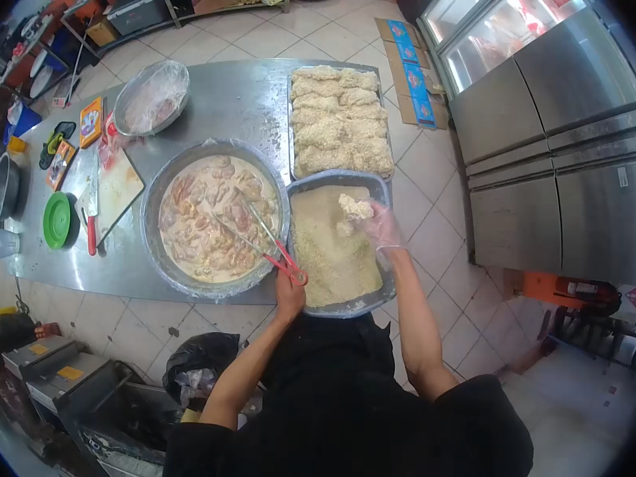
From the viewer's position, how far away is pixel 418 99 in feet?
5.126

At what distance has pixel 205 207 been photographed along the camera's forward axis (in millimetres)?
565

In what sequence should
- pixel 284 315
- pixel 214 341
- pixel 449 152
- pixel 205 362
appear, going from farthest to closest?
pixel 449 152, pixel 214 341, pixel 205 362, pixel 284 315

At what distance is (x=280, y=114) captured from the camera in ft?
2.136

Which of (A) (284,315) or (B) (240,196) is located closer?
(A) (284,315)

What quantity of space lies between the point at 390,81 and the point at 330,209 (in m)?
1.527

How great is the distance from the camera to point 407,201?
5.018ft

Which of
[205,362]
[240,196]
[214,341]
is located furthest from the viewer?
[214,341]

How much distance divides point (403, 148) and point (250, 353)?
5.147 ft

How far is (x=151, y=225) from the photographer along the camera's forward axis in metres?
0.513

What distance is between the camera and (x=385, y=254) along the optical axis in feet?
1.598

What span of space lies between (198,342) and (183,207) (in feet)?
3.562

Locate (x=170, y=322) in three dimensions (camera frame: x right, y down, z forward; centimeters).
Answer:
(-95.1, 54.6, 131.5)

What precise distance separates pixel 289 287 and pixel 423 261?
48.91 inches

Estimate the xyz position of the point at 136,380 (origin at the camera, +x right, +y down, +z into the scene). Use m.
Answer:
(-1.405, 1.118, 1.268)

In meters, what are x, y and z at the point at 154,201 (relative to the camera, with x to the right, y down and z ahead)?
(-0.411, -0.095, 0.511)

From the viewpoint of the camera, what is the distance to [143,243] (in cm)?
48.3

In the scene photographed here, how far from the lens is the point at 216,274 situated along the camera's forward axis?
1.866ft

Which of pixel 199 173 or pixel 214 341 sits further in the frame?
pixel 214 341

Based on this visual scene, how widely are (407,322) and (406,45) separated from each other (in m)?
2.272

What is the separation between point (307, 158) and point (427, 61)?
1.975m

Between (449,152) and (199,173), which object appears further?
(449,152)

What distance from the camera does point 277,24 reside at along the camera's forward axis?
1.400 meters
